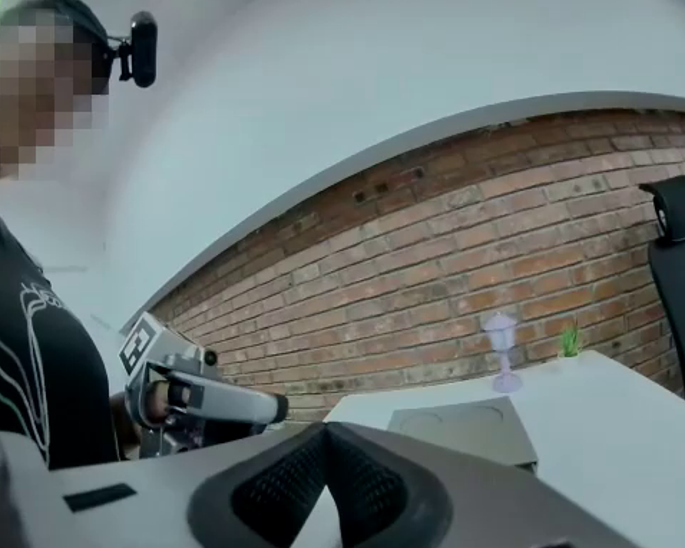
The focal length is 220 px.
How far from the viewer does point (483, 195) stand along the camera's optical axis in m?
0.55

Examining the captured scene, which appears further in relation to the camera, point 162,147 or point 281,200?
point 162,147

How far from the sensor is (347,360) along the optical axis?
2.230 ft

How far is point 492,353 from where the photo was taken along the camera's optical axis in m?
0.52

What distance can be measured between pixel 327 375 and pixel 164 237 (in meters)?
1.04

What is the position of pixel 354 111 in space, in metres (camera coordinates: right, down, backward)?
(0.038, -0.459, -0.554)

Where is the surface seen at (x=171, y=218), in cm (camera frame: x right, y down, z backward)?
(-82.7, -29.9, -89.2)

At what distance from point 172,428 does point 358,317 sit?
575 millimetres

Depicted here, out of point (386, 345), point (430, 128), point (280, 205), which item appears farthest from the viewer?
point (280, 205)

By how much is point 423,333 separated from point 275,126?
80.5cm

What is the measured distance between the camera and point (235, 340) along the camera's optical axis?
883mm

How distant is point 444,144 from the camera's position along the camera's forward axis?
0.59m

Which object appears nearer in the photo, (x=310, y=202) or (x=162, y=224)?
(x=310, y=202)

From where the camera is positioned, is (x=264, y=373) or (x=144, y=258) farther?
(x=144, y=258)

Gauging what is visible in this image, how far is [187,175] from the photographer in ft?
2.78

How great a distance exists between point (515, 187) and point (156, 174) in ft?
5.40

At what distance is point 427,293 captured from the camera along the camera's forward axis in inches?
23.52

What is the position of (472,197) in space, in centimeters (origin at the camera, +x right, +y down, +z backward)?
(36.2, -22.4, -56.2)

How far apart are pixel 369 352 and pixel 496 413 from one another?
16.35 inches

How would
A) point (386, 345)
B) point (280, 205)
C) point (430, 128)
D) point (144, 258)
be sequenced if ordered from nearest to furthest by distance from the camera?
point (430, 128) < point (386, 345) < point (280, 205) < point (144, 258)

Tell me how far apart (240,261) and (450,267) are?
2.612ft

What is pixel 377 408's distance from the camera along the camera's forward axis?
0.53m

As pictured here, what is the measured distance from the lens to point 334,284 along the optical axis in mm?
708
